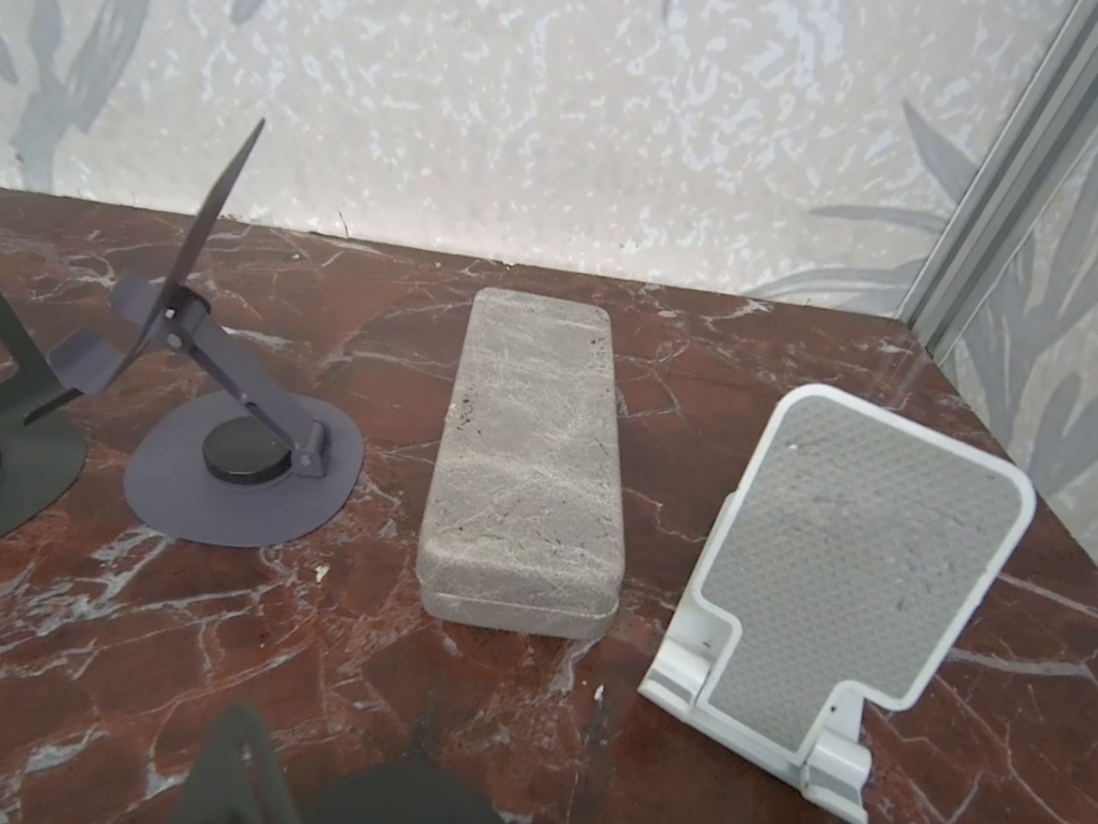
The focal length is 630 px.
Estimate the camera's range to the grey case. Give it in millimetres. No need to be exact. -> The camera is separated from the grey case by 219 millimeters.
How far from the camera would you say the white stand at x=857, y=573 is, in millimetres? No need to be exact. -> The camera is separated from the white stand at x=857, y=573 by 172 millimeters.
Looking at this photo, is the purple stand at x=244, y=484 or the black stand at x=403, y=816 farther from where the picture was taken? -> Of the purple stand at x=244, y=484 and the black stand at x=403, y=816, the more distant from the viewpoint is the purple stand.
What length does the white stand at x=857, y=573 have, in millimetres? No need to be exact. -> End to end, the white stand at x=857, y=573 spans about 102 millimeters.
